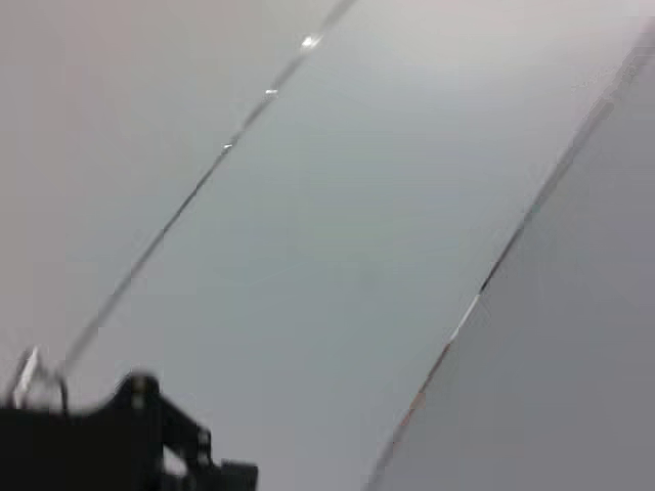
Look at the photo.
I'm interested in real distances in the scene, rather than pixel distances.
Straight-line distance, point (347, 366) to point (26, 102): 46.5cm.
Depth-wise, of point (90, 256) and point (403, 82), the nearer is point (90, 256).
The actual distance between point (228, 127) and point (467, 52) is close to 32.6cm.
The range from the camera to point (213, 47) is 70.3cm.
